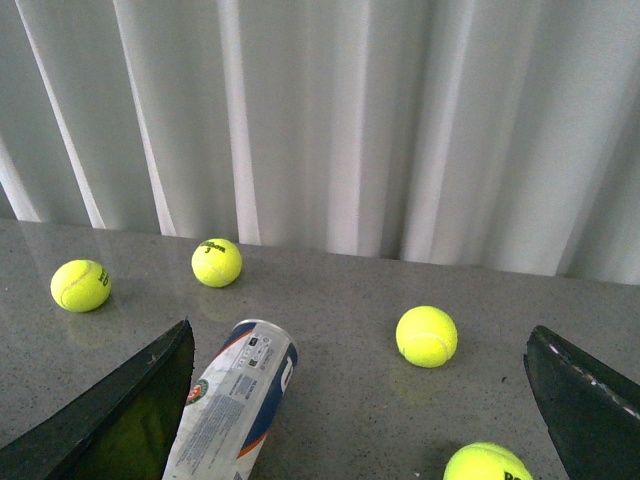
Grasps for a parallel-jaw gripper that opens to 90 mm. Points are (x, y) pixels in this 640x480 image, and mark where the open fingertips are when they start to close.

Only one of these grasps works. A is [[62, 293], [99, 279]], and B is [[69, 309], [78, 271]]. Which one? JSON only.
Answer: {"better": "B", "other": "too_narrow"}

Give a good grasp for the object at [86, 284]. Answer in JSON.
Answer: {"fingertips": [[48, 300], [113, 275]]}

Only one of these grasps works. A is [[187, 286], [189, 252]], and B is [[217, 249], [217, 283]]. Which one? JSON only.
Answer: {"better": "B", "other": "slips"}

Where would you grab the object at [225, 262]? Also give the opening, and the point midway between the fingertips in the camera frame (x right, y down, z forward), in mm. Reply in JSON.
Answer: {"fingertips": [[186, 273], [247, 256]], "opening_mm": 89, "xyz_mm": [-145, 28, 565]}

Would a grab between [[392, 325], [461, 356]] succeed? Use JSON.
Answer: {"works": true}

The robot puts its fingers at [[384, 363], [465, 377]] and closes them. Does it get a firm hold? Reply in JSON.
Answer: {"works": false, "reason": "misses"}

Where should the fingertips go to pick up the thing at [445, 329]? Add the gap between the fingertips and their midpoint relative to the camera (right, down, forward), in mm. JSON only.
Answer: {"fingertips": [[393, 323], [462, 355]], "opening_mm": 85, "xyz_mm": [121, 107, 454]}

